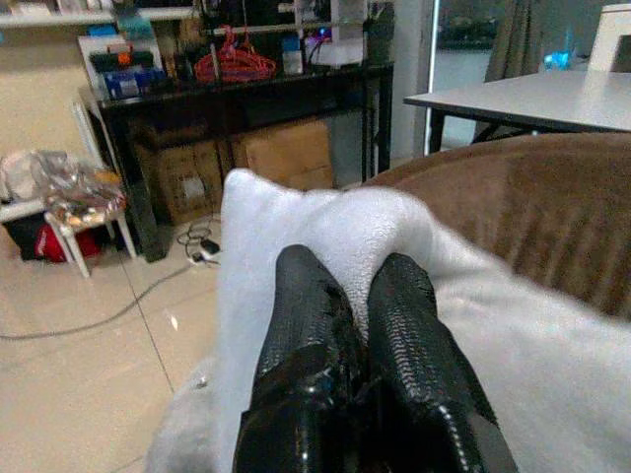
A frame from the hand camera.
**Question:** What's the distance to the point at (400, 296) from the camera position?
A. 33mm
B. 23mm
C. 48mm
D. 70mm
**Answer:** D.

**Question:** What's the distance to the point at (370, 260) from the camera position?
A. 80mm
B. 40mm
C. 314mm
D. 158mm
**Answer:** A.

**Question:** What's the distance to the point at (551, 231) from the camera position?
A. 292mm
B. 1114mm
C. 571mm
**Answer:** C.

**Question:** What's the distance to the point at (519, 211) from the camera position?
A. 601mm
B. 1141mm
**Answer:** A.

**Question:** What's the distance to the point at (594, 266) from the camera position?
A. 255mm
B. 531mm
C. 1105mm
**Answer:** B.

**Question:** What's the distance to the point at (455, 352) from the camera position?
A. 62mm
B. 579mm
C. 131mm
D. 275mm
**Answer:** A.

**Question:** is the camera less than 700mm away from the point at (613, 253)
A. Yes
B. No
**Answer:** A.

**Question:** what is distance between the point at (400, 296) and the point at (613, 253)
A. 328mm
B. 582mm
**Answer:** B.

